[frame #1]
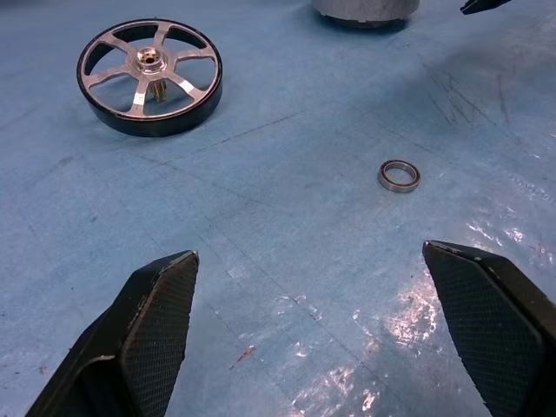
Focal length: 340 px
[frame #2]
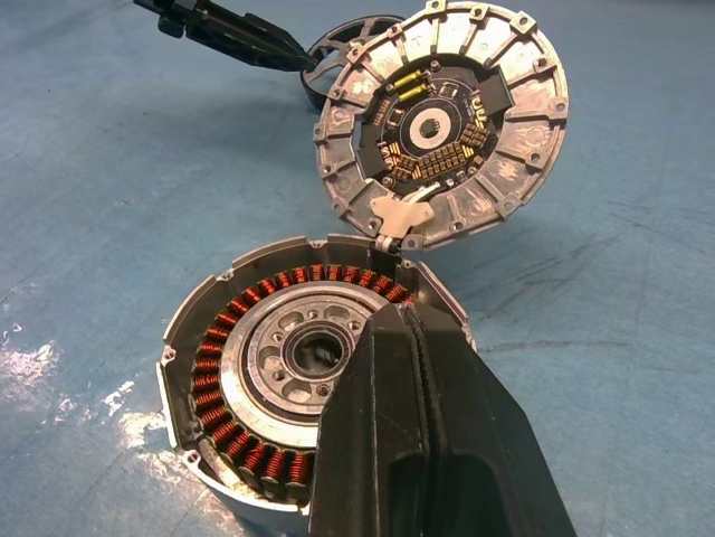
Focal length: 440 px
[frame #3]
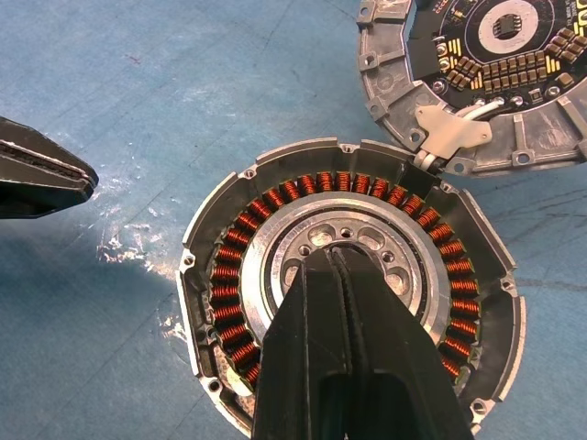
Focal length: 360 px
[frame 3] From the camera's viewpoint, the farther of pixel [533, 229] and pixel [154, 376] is pixel [533, 229].
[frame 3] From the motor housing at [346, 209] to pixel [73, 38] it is nineteen centimetres.
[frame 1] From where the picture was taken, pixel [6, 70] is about twenty-six centimetres away.
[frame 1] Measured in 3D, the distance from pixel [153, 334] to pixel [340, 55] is twenty-five centimetres.
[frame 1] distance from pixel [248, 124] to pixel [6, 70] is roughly twenty-one centimetres
